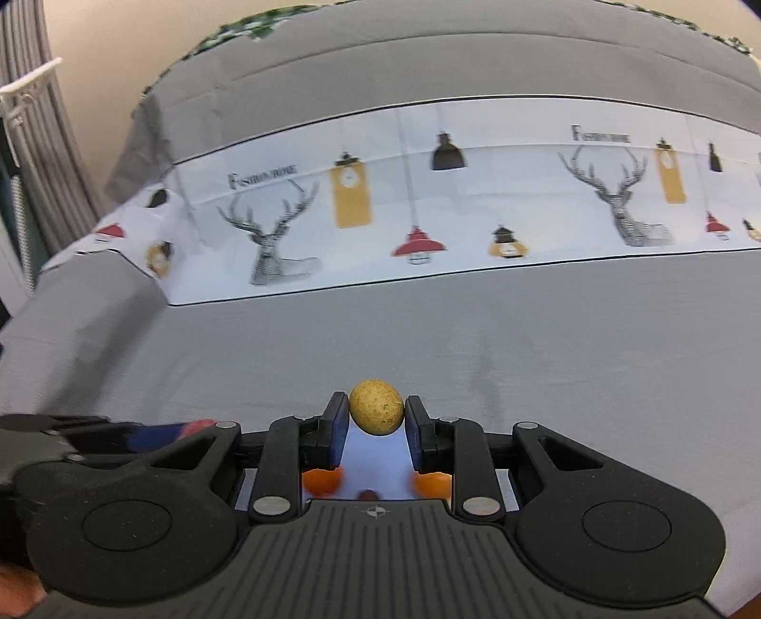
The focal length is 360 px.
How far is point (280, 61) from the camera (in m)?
0.486
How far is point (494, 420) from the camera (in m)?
0.306
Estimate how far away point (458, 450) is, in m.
0.081
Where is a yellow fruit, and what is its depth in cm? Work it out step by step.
Pixel: (376, 407)
Edge pixels: (376, 379), (376, 435)
Apparent span = 435 - 379 = 56 px
Actual span ≈ 2.3 cm
Depth = focal length * actual span / apparent span = 360 * 2.3 / 56 = 14.8 cm
